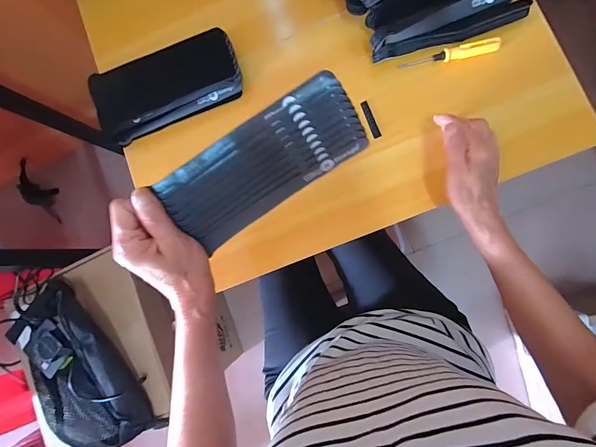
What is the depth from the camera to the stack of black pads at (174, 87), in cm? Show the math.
Edge pixels: (97, 115), (236, 62)
Physical size across the line of sight ≈ 21.0 cm
Size in the image = √((236 - 97)² + (115 - 62)²) = 149 px
Focal length ≈ 330 px
Depth = focal length · physical size / size in the image = 330 · 21.0 / 149 = 46.5 cm
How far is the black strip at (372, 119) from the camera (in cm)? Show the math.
Edge pixels: (363, 101), (378, 138)
Physical size across the line of sight ≈ 5.4 cm
Size in the image = √((378 - 363)² + (138 - 101)²) = 40 px
Depth = focal length · physical size / size in the image = 330 · 5.4 / 40 = 44.6 cm
